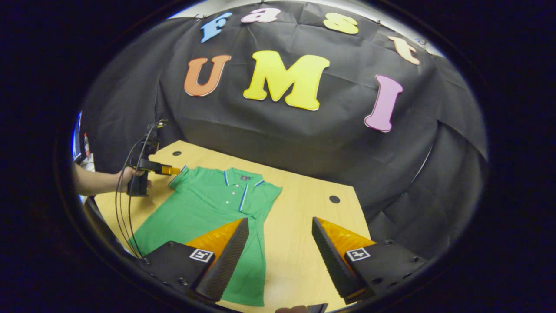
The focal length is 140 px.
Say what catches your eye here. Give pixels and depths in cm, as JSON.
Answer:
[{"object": "shirt", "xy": [204, 208], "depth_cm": 38.3}]

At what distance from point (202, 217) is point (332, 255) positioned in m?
0.41

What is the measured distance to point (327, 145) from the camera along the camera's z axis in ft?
2.00

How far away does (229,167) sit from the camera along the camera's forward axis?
646mm

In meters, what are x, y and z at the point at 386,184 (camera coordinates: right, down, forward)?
(0.619, 0.161, 0.611)

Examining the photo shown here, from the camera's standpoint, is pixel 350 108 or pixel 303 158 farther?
pixel 303 158

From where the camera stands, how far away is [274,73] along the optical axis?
20.22 inches

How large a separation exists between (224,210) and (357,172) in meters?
0.64

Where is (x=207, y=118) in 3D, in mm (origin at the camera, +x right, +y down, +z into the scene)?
(-383, -255, 651)

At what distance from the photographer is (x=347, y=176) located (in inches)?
26.09

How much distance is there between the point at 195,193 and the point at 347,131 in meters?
0.68

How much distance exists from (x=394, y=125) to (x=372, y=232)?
77.9 cm

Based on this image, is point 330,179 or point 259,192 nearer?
point 259,192

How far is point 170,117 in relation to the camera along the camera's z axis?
680 mm

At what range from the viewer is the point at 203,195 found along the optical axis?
0.43m

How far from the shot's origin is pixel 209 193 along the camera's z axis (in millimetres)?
450

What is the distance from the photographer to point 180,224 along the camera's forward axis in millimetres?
292
